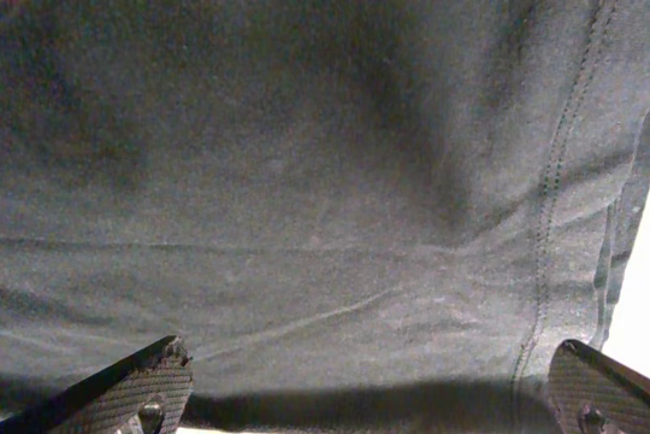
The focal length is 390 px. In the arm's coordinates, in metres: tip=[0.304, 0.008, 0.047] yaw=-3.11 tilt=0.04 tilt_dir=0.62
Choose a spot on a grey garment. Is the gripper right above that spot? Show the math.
Grey garment: pixel (318, 185)
Where the gripper would land: (374, 259)
Gap right in the image ≈ -0.018 m
Gap up in the image ≈ 0.028 m
Image right, in the arm's axes = (cos(yaw), sin(yaw)) = (cos(-3.11), sin(-3.11)) = (-1.000, -0.032)
Image up, in the arm's axes = (-sin(yaw), cos(yaw)) = (0.032, -1.000)
Move = gap right × image right + gap up × image up = -0.018 × (-1.000, -0.032) + 0.028 × (0.032, -1.000) = (0.019, -0.027) m
Target = tip + move = (0.304, 0.008) + (0.019, -0.027) = (0.323, -0.019) m
Length of the move = √(0.019² + (-0.027)²) = 0.033 m
Lined up (within 0.02 m)? 0.033 ≥ 0.02, so no
